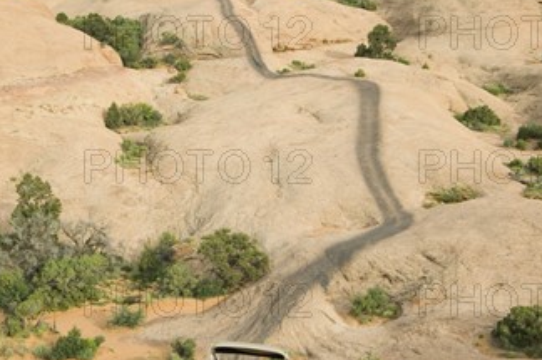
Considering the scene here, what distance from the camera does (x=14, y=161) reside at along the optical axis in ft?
120

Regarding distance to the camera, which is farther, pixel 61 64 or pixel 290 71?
pixel 290 71

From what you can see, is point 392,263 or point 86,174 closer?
point 392,263

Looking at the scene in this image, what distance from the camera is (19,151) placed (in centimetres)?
3723

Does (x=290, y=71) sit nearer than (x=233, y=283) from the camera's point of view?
No

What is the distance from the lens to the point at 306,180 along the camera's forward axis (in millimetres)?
32262

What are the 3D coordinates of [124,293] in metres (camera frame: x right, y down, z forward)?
(-5.96, 4.63, 28.07)

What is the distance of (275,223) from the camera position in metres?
29.9

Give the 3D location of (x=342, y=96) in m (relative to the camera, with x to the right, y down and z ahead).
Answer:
(4.07, -4.79, 40.66)

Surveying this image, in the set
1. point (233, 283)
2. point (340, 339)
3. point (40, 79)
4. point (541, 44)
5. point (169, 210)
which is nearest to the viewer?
point (340, 339)

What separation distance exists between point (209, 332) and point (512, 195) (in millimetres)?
14661

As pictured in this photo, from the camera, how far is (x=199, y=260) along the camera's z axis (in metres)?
28.9

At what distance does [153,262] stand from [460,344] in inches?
545

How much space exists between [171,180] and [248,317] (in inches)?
501

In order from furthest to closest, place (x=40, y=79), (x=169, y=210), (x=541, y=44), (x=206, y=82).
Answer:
(x=541, y=44) > (x=206, y=82) > (x=40, y=79) > (x=169, y=210)

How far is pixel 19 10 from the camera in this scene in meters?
48.0

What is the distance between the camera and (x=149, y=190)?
34951 mm

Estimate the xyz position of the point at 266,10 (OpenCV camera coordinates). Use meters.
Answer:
(-0.40, -14.88, 62.47)

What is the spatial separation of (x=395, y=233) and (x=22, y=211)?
1555cm

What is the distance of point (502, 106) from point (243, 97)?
19.5m

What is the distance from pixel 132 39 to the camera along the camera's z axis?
56.8 meters

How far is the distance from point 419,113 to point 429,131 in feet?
10.1

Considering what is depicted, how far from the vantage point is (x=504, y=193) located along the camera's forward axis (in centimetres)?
3060
